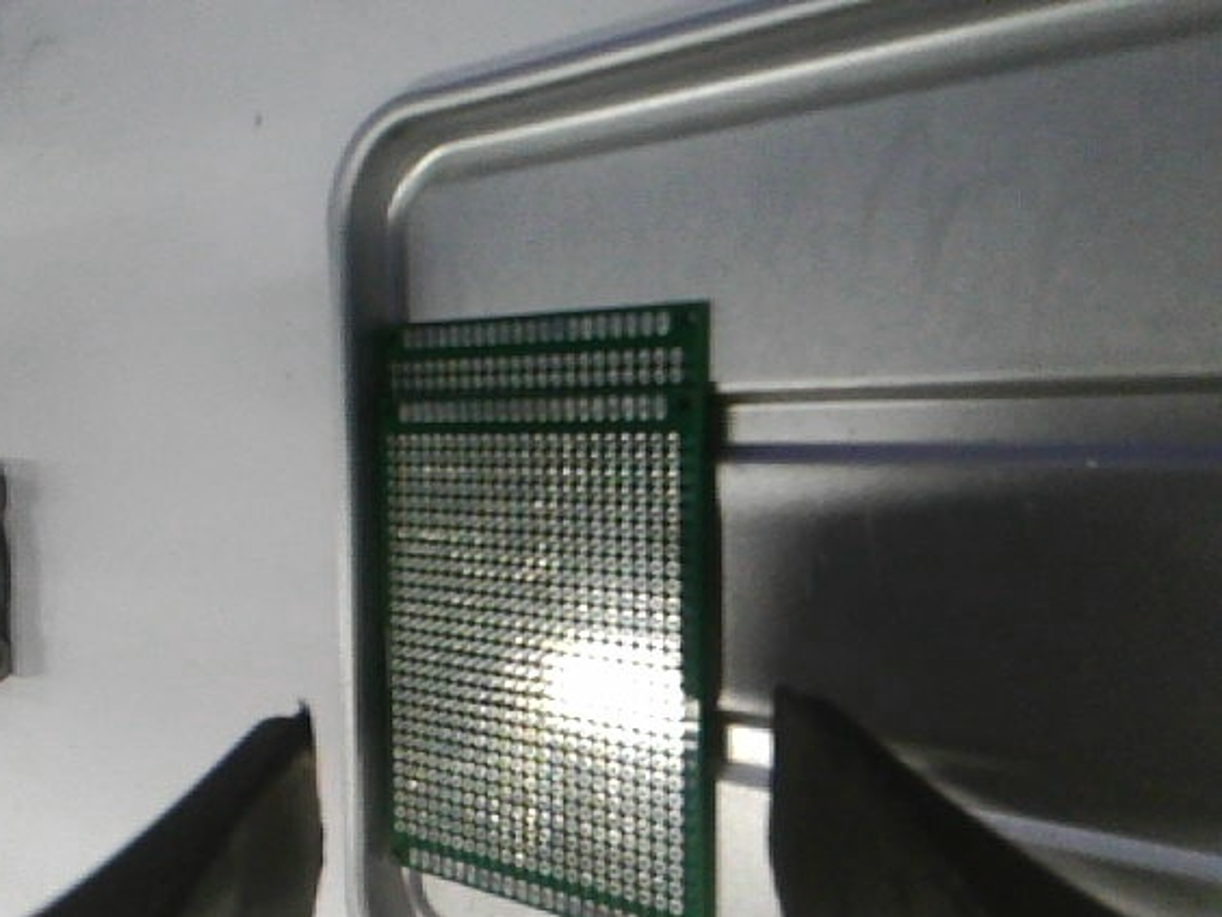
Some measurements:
[request] What's the end-to-end length of the green circuit board @ x=544, y=438? No need to be exact.
[reply] approx. 9 centimetres
[request] hey which is further back, the silver tray @ x=941, y=215 or the green circuit board @ x=544, y=438
[reply] the green circuit board
